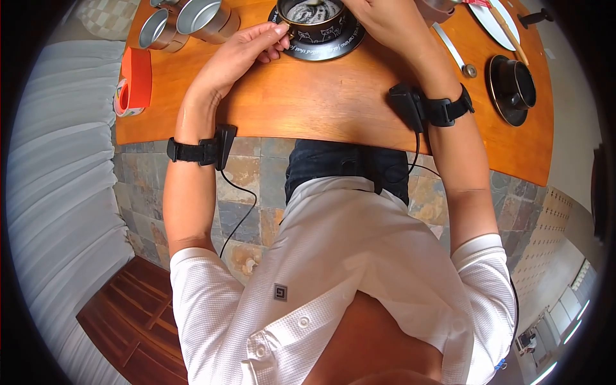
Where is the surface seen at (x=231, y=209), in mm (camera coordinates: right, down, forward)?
(-518, 105, 1248)

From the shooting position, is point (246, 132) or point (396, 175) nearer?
point (246, 132)

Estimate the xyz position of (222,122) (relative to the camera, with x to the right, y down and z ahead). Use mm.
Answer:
(-140, -117, 285)

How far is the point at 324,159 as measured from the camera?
0.470 m

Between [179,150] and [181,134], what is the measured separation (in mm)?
19

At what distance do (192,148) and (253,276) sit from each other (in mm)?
183

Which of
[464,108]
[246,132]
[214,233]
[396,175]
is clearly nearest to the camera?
[464,108]

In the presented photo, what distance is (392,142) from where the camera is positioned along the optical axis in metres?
0.269

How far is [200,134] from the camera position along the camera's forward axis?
0.685ft

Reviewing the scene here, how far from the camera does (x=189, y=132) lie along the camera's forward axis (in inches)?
7.72

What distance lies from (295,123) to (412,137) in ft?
0.582

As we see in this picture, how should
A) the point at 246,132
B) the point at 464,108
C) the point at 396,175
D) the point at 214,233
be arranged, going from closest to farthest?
the point at 464,108 < the point at 246,132 < the point at 396,175 < the point at 214,233

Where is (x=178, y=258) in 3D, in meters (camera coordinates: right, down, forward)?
(-0.177, 0.088, 0.213)

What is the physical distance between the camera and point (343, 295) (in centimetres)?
17.6

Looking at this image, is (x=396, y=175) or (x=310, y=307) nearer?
(x=310, y=307)

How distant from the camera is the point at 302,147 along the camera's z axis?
52.0cm

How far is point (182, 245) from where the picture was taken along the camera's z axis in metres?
0.228

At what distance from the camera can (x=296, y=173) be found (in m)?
0.508

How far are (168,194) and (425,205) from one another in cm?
127.4

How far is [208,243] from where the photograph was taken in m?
0.266

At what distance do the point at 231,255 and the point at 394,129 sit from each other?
1.442 meters

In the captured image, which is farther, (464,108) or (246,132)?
(246,132)

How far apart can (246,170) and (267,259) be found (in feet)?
3.114
